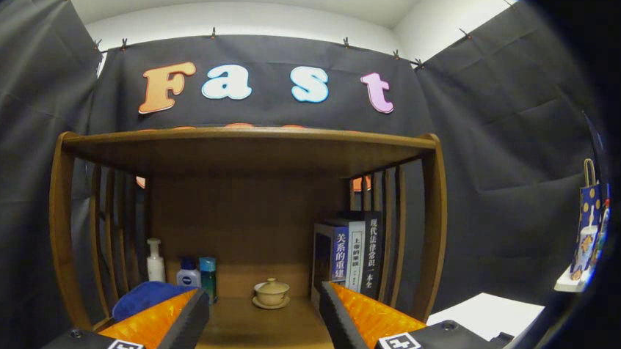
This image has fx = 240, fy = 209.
- how about the spot at pixel [316, 119], is it farther than 700 mm from the camera
True or false?
- True.
- Does the spot at pixel [282, 123] sit beyond the 1400 mm mark from the camera? True or false?
- False.
- Is the spot at pixel [339, 187] farther from the camera than the spot at pixel [155, 45], or is it the other way around?
- The spot at pixel [155, 45].
- Is it the case that the spot at pixel [142, 211] lies farther from the camera than the spot at pixel [87, 182]? True or false?
- False.
- depth from camera for the spot at pixel [426, 125]
Answer in millimeters.
- 1438 mm.
- Kindly provide the distance between the spot at pixel [87, 182] and the spot at pixel [155, 45]. Answer in millimeters.
- 962 mm.
